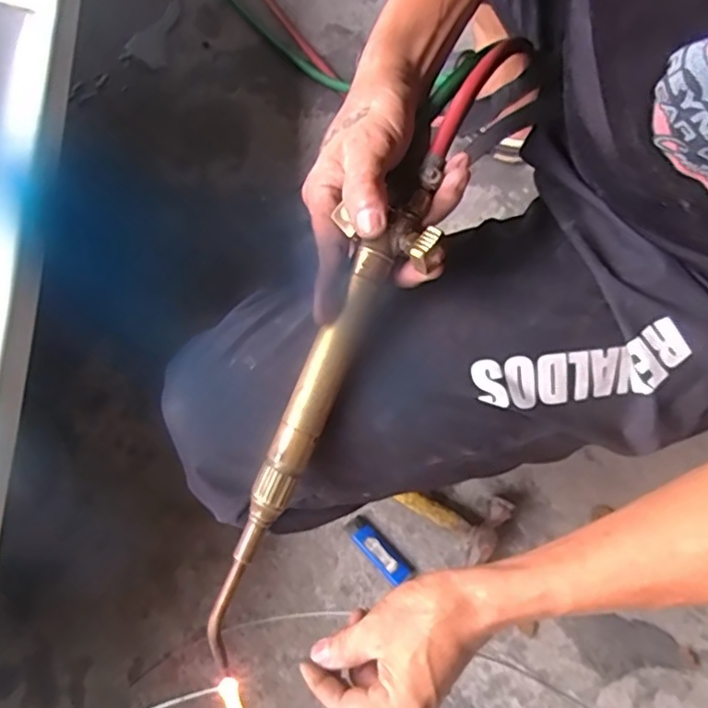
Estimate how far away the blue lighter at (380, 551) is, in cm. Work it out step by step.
Edges: (352, 520), (407, 580)
Physical size ~ 8.5 cm
Apparent size = sqrt((407 - 352)**2 + (580 - 520)**2) = 81 px
Focal length ~ 590 px
Distance = focal length * physical size / apparent size = 590 * 8.5 / 81 = 61.9 cm
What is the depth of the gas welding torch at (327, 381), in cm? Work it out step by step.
Edges: (441, 156), (206, 635)
Physical size ~ 34.7 cm
Apparent size = sqrt((441 - 206)**2 + (635 - 156)**2) = 534 px
Distance = focal length * physical size / apparent size = 590 * 34.7 / 534 = 38.3 cm
